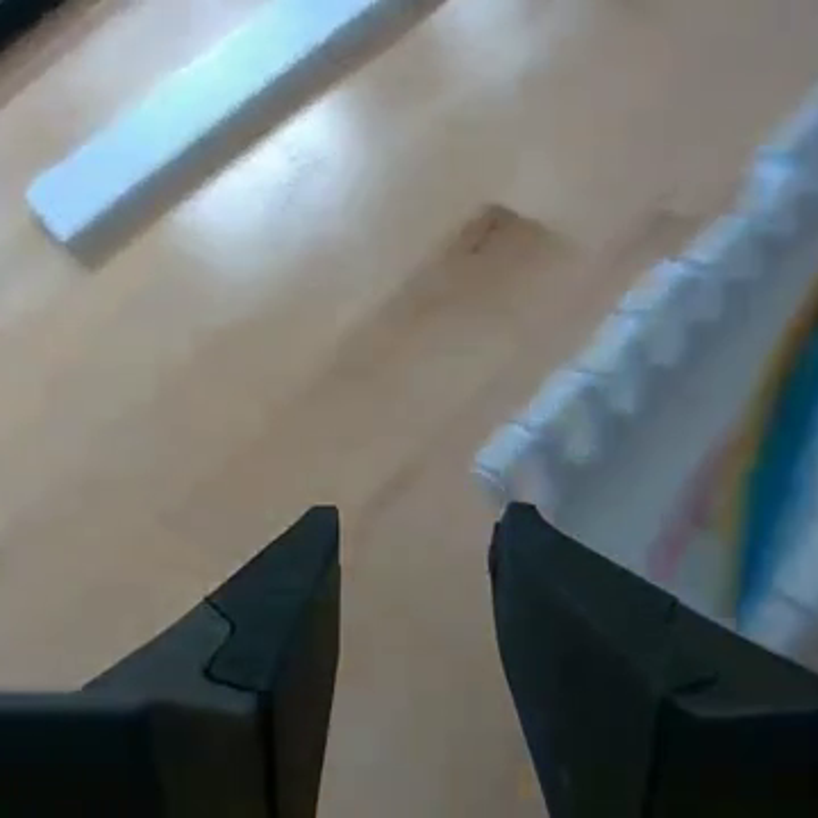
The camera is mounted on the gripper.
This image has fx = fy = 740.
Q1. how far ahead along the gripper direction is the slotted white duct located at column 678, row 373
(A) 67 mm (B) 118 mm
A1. (A)

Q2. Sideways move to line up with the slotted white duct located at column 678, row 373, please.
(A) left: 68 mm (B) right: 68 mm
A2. (B)

